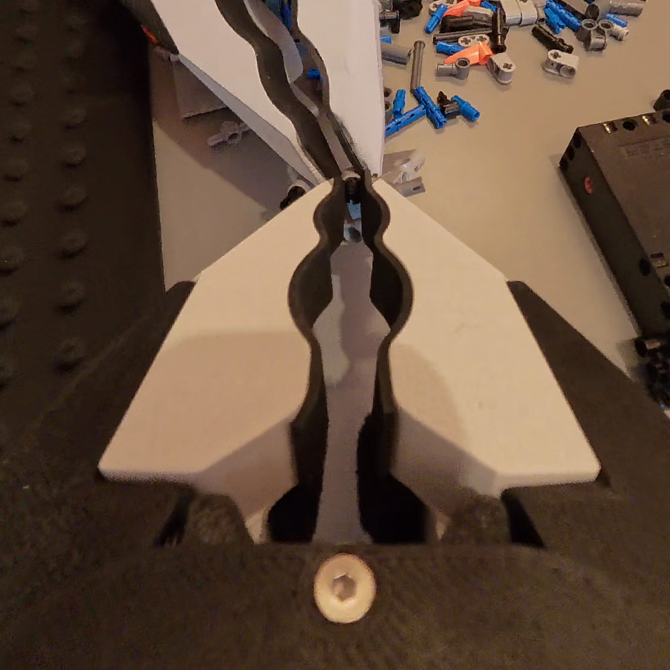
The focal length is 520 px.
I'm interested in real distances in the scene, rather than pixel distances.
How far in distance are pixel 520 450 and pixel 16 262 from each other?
0.194 metres

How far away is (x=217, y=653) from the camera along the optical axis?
5.2 cm

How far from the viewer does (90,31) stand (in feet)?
0.757

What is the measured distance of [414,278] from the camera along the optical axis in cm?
9.5

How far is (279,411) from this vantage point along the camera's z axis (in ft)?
0.244

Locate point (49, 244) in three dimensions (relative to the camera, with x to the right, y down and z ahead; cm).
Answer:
(-10.7, -3.7, 19.5)

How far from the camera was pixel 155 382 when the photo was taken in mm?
78

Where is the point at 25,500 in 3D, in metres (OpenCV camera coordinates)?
(-0.036, 0.018, 0.067)

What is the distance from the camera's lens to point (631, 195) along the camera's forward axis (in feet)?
0.577

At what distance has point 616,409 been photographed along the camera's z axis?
0.074 meters

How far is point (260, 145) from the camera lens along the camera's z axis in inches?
8.90

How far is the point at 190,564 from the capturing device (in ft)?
0.188

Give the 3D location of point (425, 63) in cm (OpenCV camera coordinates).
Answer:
(4.6, -13.7, 23.4)
